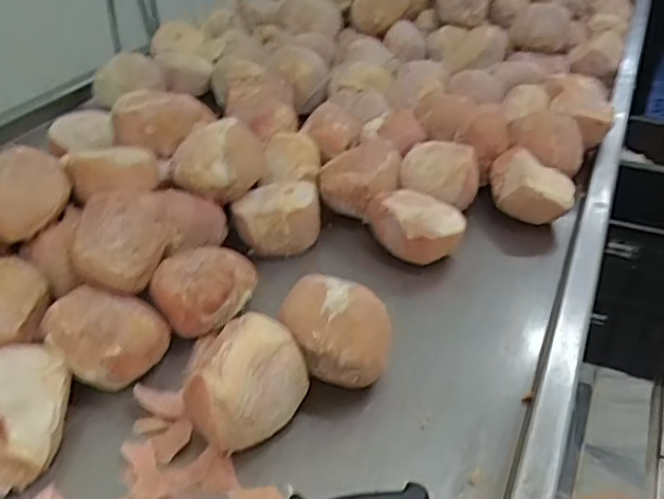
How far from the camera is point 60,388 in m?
0.684

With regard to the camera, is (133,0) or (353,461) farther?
(133,0)

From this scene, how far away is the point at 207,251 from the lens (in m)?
0.836

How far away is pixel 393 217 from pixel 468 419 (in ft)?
1.063

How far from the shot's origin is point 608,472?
160.3cm

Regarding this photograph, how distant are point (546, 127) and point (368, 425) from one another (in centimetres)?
63.8

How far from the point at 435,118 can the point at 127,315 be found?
0.665 metres

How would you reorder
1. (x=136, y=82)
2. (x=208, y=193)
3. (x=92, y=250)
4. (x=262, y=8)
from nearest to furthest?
(x=92, y=250) < (x=208, y=193) < (x=136, y=82) < (x=262, y=8)

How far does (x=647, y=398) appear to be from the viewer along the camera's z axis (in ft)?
5.909

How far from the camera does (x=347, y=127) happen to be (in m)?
1.150

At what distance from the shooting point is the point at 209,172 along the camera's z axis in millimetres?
892

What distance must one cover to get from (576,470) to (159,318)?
1.245 meters

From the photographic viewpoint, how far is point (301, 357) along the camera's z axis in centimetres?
68.1

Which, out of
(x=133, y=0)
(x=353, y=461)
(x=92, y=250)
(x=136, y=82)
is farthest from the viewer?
(x=133, y=0)

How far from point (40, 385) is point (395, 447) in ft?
1.237

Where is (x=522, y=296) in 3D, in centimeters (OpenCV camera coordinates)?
(27.3, 6.7, 91.7)

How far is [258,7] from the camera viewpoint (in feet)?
5.576

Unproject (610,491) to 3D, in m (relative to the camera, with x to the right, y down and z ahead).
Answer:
(0.682, 0.591, 1.568)

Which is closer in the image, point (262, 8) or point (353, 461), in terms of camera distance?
point (353, 461)

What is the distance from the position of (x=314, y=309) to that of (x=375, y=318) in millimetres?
69

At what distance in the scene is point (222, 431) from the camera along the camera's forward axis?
62.0cm

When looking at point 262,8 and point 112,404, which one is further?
point 262,8

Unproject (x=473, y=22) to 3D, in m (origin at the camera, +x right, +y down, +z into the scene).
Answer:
(0.361, -0.580, 1.639)
